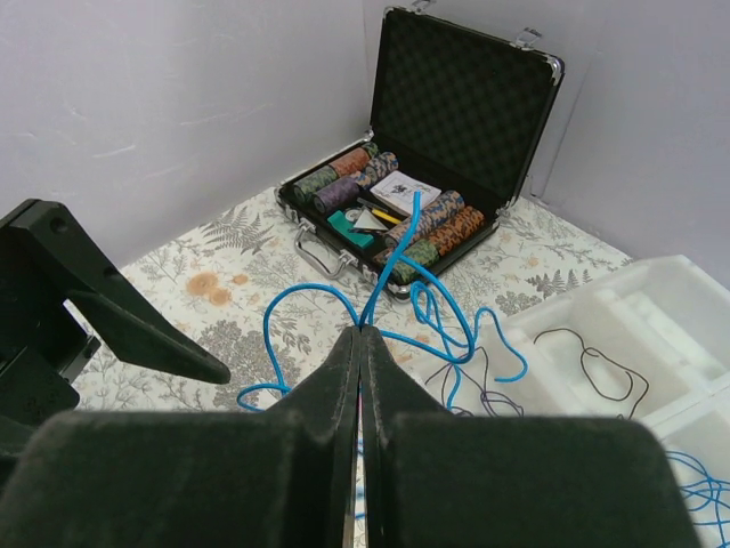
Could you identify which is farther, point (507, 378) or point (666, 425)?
point (507, 378)

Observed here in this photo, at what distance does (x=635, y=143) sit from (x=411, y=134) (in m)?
0.331

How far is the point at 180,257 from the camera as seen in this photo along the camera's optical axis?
684 millimetres

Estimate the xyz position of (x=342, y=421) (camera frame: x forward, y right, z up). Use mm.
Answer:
(72, -4, -23)

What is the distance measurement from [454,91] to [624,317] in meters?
0.392

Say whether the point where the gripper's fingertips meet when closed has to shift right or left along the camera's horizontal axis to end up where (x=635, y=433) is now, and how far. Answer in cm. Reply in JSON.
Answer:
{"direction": "right", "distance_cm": 2.2}

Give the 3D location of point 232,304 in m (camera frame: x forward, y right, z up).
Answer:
(0.617, -0.183, -0.035)

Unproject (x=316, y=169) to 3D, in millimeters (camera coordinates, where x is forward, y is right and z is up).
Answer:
(744, -81, 181)

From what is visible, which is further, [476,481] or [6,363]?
[6,363]

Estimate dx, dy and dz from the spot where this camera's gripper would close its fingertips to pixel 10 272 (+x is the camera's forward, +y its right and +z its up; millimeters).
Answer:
(48, -156, 22)

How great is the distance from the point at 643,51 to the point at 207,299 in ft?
2.042

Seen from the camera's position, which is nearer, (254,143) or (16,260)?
(16,260)

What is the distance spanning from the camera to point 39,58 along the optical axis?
20.35 inches

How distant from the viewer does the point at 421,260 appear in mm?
594

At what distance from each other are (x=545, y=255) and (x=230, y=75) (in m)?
0.544

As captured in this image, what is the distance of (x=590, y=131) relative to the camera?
0.602 metres

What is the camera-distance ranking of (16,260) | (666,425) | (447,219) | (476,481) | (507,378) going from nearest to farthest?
1. (476,481)
2. (16,260)
3. (666,425)
4. (507,378)
5. (447,219)

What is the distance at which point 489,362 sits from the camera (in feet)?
1.664

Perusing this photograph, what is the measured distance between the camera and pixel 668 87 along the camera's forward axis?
0.505 m

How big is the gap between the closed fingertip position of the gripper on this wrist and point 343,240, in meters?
0.490

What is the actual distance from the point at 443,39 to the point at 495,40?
8.7 centimetres

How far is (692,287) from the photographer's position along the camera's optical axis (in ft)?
1.680

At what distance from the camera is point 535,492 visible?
0.031m

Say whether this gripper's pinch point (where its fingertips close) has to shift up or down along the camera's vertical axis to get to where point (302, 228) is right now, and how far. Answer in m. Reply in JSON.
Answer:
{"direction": "up", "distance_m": 0.094}

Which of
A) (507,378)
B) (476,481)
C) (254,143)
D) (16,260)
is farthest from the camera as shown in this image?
(254,143)

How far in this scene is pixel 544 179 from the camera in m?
0.697

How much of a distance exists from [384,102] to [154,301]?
19.18 inches
